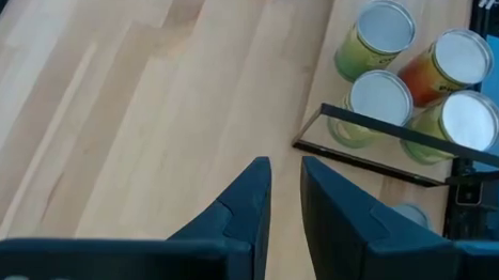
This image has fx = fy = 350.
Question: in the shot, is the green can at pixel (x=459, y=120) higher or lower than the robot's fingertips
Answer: higher

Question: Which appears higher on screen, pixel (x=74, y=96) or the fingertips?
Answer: pixel (x=74, y=96)

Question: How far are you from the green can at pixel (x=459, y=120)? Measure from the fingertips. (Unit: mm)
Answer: 335 millimeters

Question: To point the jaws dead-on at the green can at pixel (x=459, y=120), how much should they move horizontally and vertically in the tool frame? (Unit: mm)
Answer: 213 millimeters to the right and 78 millimeters down

